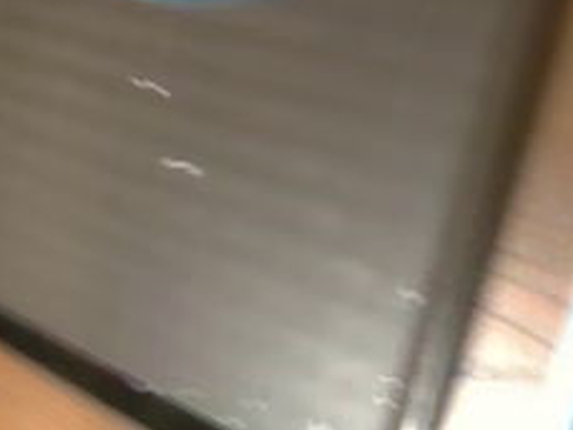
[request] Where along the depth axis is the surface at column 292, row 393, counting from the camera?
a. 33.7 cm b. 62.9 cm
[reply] a
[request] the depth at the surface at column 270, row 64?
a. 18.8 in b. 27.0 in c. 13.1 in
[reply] c
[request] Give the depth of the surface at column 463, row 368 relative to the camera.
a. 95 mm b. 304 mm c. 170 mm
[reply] b
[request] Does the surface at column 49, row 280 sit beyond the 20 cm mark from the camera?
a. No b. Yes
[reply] b
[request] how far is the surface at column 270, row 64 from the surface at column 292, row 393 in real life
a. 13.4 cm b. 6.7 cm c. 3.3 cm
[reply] a
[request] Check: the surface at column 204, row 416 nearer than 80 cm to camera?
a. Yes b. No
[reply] a
